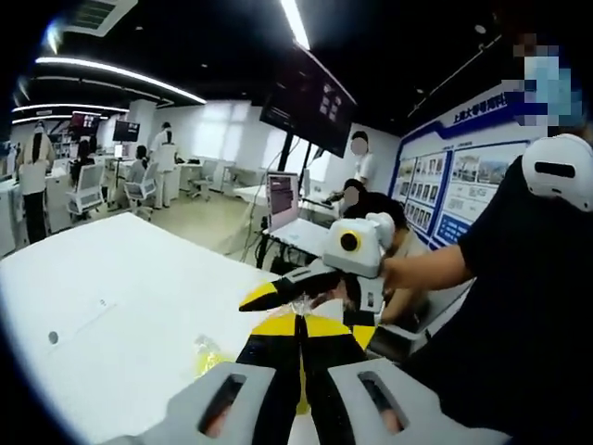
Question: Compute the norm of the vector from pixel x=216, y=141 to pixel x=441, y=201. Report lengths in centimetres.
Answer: 501.6 centimetres.

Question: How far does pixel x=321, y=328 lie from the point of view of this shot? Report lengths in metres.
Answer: 0.081 metres.

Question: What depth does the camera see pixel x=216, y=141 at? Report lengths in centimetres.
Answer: 448.7 centimetres.

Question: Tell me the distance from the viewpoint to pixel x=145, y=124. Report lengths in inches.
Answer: 159.9 inches.

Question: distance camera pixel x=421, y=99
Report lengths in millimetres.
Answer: 2233 millimetres.

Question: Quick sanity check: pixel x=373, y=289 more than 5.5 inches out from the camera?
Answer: Yes.

